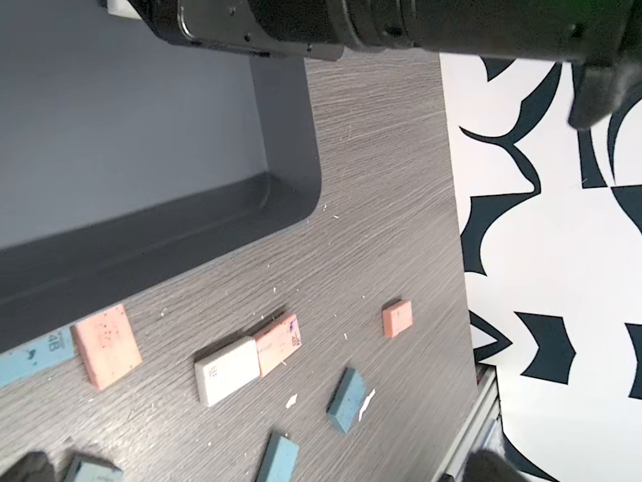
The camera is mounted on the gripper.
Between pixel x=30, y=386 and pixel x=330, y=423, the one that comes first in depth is pixel x=30, y=386.
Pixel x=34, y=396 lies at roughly 6.8 in from the camera.
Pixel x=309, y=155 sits 11.4 in from the camera.
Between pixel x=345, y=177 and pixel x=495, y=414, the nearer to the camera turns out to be pixel x=345, y=177.
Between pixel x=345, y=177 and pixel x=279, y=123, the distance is 4.6 in.
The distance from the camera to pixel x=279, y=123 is 11.5 in.
